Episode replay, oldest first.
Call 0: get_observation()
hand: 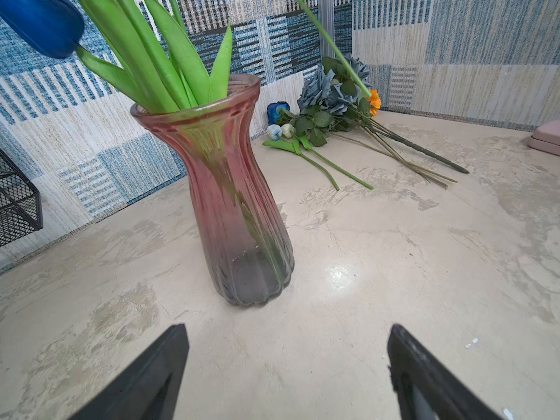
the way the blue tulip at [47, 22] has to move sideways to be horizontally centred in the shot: right.
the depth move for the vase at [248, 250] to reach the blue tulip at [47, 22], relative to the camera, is closer
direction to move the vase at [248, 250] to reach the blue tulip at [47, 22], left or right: left
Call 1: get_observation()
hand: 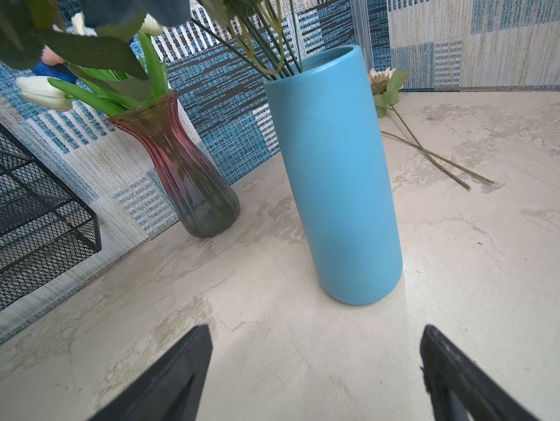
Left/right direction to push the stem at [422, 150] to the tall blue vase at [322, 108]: left.
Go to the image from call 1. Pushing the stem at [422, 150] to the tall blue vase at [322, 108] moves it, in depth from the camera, closer
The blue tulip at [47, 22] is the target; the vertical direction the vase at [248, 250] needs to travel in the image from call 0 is up.
